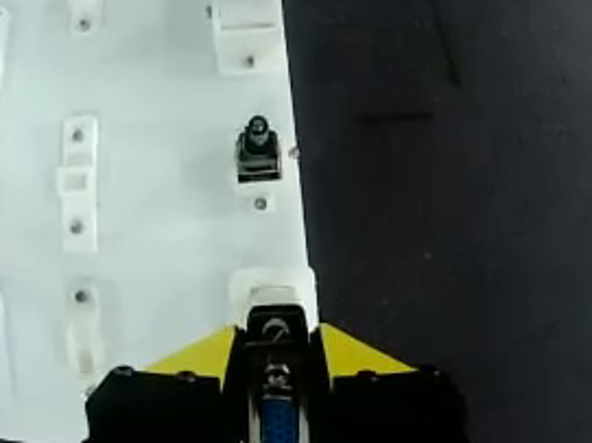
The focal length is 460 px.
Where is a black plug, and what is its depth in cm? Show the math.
Location: (261, 147)
Opposite edges: (255, 116), (259, 179)
Span in pixels = sqrt((259 - 255)^2 + (179 - 116)^2) = 63 px
True span: about 2.4 cm
Depth = focal length * true span / span in pixels = 460 * 2.4 / 63 = 17.5 cm
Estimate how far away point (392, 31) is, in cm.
22.2
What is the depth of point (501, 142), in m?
0.215
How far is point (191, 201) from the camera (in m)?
0.187
